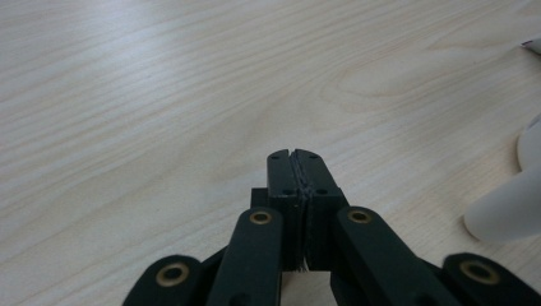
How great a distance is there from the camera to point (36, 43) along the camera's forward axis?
176 mm

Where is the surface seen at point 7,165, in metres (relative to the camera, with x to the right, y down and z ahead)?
(-0.128, 0.006, 0.133)

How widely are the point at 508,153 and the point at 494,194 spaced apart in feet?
0.18

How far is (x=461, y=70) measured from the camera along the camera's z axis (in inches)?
6.50

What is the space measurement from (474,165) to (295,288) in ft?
0.34

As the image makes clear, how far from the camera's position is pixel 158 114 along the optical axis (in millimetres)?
149

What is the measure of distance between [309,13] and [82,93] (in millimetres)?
153

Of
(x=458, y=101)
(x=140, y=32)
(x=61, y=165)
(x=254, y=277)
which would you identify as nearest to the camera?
(x=254, y=277)

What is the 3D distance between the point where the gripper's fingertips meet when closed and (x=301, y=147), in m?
0.03

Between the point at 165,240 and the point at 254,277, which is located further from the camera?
the point at 165,240

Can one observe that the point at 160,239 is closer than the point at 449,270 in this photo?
No

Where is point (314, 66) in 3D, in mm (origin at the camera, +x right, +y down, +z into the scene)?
(26, -52, 167)

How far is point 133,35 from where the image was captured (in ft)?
0.59

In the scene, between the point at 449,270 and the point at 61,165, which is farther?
the point at 61,165

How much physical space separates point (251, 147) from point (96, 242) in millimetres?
79

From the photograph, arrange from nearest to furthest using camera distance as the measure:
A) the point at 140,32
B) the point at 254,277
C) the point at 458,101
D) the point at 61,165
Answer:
the point at 254,277
the point at 61,165
the point at 458,101
the point at 140,32

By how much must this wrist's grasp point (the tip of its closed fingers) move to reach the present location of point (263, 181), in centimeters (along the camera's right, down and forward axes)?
(-1.3, 0.6, 1.6)

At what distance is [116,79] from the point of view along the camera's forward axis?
0.16 metres

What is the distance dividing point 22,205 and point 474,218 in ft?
0.63

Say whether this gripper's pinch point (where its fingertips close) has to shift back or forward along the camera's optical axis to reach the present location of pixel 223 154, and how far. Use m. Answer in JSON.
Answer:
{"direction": "forward", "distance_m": 0.023}

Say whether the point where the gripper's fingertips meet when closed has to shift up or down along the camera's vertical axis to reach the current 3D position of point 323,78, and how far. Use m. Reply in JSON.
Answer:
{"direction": "up", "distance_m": 0.051}

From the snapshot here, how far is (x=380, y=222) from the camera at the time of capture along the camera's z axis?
6.8 centimetres

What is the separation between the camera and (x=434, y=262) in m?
0.11

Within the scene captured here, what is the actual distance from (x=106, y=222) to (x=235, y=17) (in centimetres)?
15.0

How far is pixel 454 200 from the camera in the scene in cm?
12.5

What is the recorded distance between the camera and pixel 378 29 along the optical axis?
0.18m

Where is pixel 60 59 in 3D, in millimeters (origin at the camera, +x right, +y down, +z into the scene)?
(-129, -58, 169)
